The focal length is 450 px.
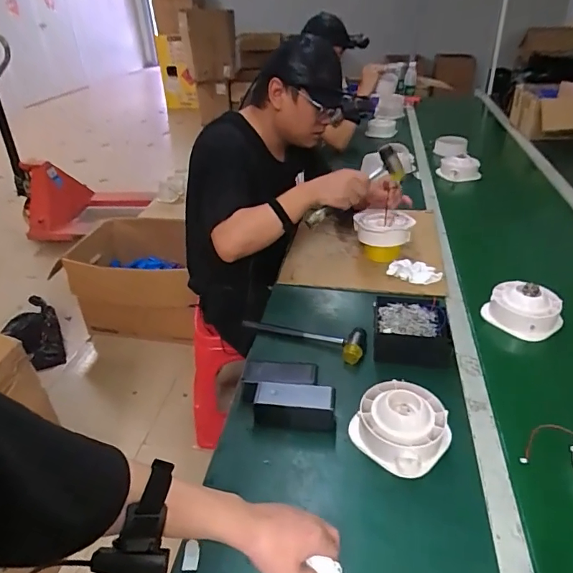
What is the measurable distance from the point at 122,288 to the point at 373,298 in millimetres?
1113

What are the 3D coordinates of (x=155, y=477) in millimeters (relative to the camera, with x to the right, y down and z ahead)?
(-128, 187, 441)

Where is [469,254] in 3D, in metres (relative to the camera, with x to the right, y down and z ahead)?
(0.708, -0.123, 1.744)

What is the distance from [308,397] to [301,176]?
0.70m

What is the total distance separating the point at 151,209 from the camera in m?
2.70

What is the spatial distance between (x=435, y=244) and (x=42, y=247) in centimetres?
228.9

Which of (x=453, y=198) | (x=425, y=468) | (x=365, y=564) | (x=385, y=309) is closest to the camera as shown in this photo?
(x=365, y=564)

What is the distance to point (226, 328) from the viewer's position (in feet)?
4.33

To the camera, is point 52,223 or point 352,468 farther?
point 52,223

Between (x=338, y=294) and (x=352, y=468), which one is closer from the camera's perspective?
(x=352, y=468)

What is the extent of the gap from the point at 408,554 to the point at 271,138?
94.1cm

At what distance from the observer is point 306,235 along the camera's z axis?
46.93 inches

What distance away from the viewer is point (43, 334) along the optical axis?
6.446 ft

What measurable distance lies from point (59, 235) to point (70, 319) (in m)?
0.69

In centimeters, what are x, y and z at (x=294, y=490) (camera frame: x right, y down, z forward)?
(1.2, 29.0, 64.5)

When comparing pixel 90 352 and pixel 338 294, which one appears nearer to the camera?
pixel 338 294

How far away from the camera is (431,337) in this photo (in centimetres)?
81.3

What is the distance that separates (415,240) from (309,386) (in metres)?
0.63

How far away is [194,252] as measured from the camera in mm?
1336

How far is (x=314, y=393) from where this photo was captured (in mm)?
721

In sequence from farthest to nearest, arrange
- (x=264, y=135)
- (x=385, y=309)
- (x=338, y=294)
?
1. (x=264, y=135)
2. (x=338, y=294)
3. (x=385, y=309)

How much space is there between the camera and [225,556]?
0.57 m

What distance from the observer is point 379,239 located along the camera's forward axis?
108.8 cm
